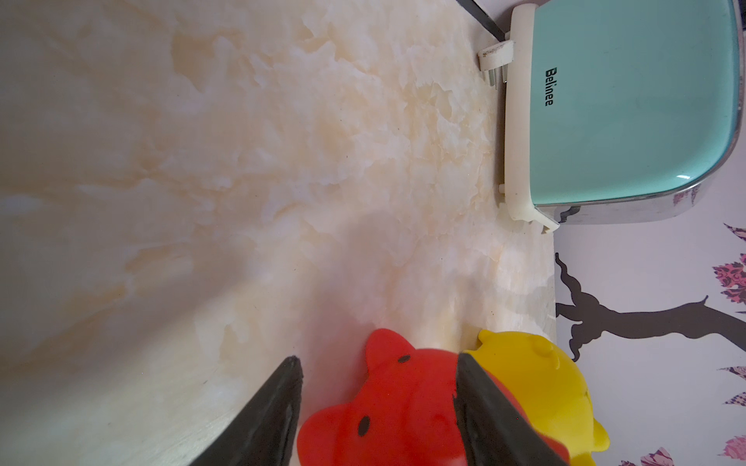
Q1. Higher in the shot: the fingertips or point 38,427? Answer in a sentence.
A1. In the shot, the fingertips appear higher than point 38,427.

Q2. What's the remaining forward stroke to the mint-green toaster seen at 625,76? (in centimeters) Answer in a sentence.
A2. The mint-green toaster seen at 625,76 lies ahead of the gripper tips, along the gripper axis, by 24.2 cm.

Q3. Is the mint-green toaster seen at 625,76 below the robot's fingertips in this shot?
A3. No.

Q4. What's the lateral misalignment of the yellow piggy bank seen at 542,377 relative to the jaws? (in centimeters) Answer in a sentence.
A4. Lining my fingers up with the yellow piggy bank seen at 542,377 takes a sideways move of 14.1 cm to the right.

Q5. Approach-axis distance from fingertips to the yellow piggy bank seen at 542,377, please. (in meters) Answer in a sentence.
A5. The along-axis distance from the fingertips to the yellow piggy bank seen at 542,377 works out to 0.080 m.

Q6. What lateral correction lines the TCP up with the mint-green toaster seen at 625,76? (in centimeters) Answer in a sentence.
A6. Lining my fingers up with the mint-green toaster seen at 625,76 takes a sideways move of 25.8 cm to the right.

